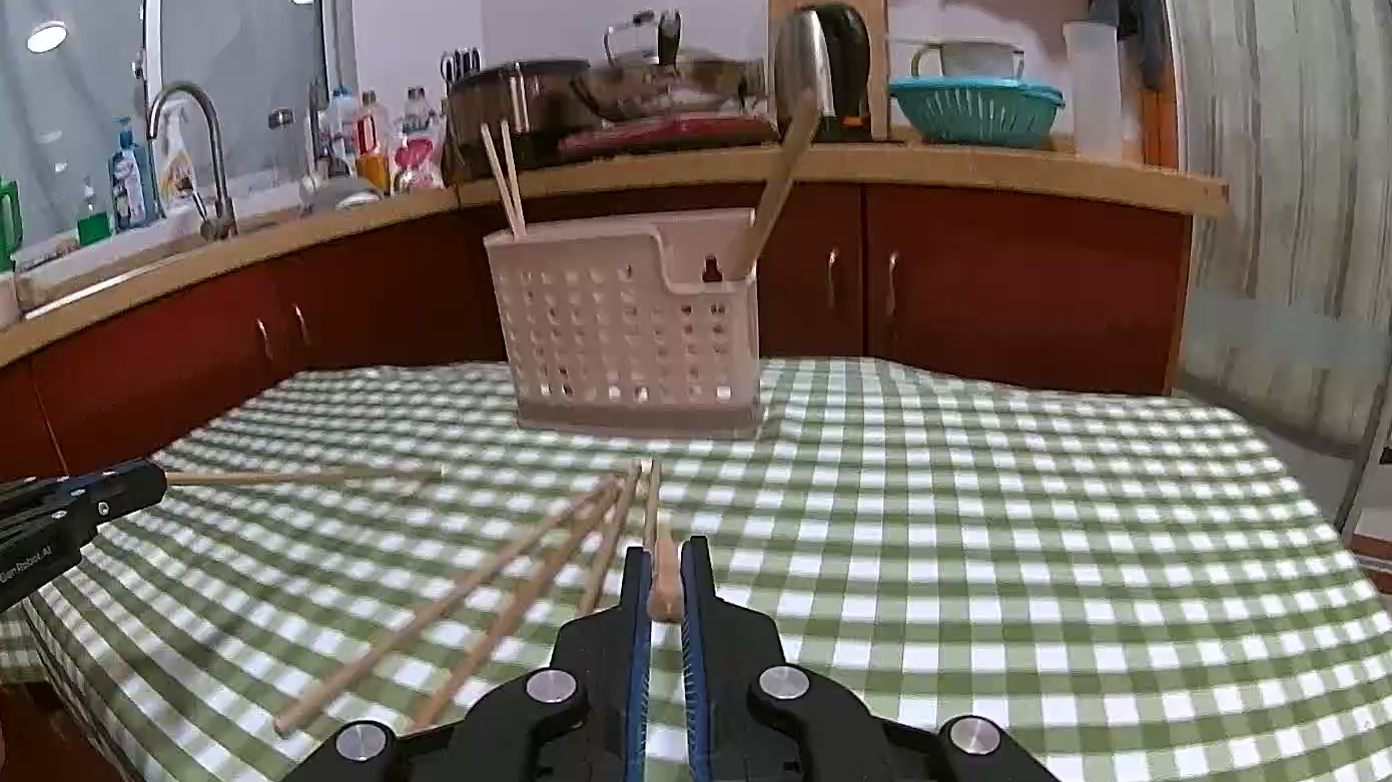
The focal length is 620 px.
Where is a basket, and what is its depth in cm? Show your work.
Location: (615, 328)
Edge pixels: (617, 217), (630, 433)
Apparent size = √((630 - 617)² + (433 - 217)²) = 216 px
Physical size ≈ 14.9 cm
Distance = focal length × physical size / apparent size = 620 × 14.9 / 216 = 42.8 cm
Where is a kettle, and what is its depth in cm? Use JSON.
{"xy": [820, 43], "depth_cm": 76.1}
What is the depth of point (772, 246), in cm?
72.1
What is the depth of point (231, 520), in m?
0.362
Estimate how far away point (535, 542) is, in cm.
32.3
